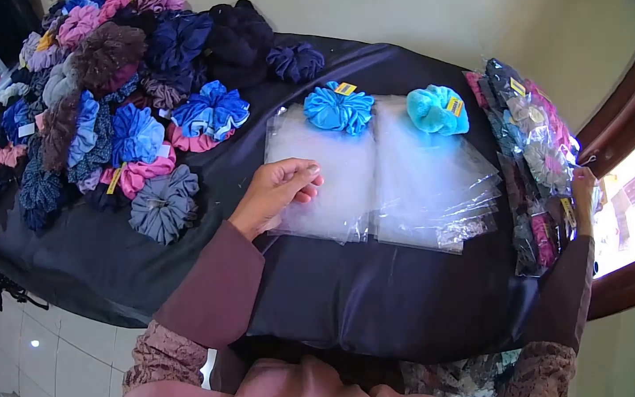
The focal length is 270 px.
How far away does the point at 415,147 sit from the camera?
47.8 centimetres

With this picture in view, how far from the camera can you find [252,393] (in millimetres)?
279

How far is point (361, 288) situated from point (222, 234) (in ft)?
0.686

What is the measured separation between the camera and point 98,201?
1.178 feet

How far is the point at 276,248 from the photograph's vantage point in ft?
1.269

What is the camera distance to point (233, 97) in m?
0.463

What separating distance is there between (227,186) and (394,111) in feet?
1.161

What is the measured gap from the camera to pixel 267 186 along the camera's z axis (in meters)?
0.342

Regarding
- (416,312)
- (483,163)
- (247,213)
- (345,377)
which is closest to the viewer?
(247,213)

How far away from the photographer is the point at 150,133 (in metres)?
0.388

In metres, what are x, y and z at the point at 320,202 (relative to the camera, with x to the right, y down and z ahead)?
(0.005, 0.006, 0.419)

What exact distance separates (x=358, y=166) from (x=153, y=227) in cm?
34.6

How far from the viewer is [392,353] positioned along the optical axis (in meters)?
0.348

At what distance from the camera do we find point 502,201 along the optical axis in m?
0.443

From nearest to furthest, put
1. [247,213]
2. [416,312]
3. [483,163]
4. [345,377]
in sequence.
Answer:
[247,213] → [416,312] → [345,377] → [483,163]

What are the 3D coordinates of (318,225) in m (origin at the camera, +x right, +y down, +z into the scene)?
(0.001, 0.041, 0.406)

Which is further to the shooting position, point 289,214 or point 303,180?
point 289,214

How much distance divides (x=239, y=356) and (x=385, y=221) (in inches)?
13.99

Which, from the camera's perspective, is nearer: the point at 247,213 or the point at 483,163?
the point at 247,213

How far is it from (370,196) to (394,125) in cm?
17.0

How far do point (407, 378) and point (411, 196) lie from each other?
691mm

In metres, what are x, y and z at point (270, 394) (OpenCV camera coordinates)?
(-0.054, 0.257, 0.284)

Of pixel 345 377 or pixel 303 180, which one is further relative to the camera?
pixel 345 377
